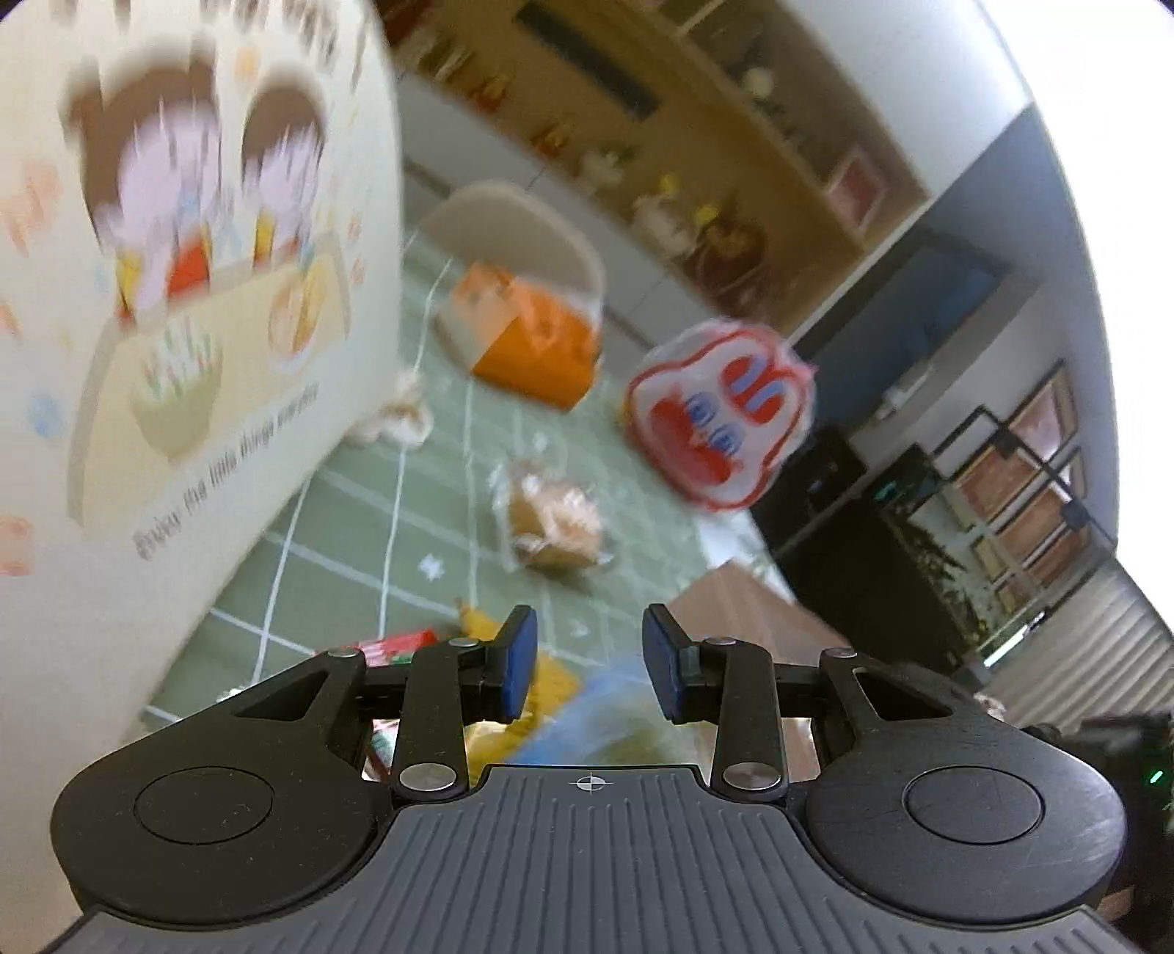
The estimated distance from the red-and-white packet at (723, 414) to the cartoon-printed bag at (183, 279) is 575mm.
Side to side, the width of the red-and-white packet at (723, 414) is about 212mm.
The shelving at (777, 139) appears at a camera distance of 1172mm.
